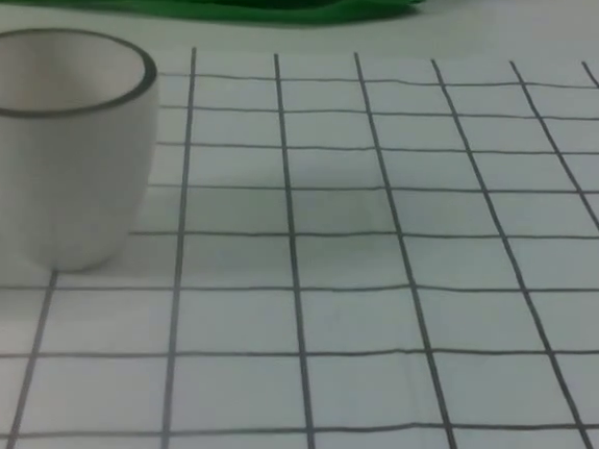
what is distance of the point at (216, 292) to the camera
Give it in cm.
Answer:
About 37.6 cm
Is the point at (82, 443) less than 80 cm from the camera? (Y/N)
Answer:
Y
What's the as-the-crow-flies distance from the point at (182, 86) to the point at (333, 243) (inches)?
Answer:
About 6.5 in
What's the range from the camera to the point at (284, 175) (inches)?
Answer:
About 17.9 in
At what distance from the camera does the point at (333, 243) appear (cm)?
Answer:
About 41.0 cm
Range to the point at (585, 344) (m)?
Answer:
About 0.355 m
